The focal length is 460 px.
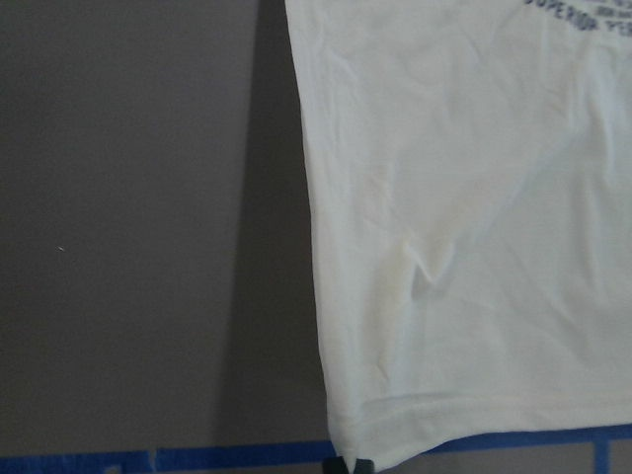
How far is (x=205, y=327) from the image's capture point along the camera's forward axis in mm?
264

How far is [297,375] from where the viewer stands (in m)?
0.27

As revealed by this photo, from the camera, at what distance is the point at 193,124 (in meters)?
0.28

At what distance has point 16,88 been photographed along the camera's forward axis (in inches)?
10.52

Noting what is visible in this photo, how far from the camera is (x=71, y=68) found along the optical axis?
0.28 meters

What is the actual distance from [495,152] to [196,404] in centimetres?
25.0

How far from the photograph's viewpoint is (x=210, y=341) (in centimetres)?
26.4

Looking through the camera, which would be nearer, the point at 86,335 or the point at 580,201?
the point at 86,335

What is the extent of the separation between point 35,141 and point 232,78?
4.77 inches

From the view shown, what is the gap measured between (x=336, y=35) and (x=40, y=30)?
0.606 feet

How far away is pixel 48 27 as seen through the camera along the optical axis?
0.28 metres

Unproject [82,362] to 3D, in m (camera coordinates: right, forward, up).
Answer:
(-0.128, 0.250, -0.067)

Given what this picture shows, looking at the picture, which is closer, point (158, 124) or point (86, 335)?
point (86, 335)

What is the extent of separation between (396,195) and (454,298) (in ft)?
0.24

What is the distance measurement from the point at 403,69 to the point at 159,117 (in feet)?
0.55

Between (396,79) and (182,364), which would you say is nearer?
(182,364)

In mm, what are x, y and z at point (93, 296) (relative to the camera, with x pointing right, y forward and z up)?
(-124, 256, -32)

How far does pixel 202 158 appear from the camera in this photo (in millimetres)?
279

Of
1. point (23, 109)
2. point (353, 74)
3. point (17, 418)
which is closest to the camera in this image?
point (17, 418)

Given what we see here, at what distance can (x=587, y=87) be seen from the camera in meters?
0.34

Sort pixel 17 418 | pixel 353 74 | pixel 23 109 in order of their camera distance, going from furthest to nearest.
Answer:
1. pixel 353 74
2. pixel 23 109
3. pixel 17 418

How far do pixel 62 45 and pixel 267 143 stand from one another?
135 millimetres

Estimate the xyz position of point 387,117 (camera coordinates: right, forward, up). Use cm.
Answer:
(4.8, 30.8, 8.2)
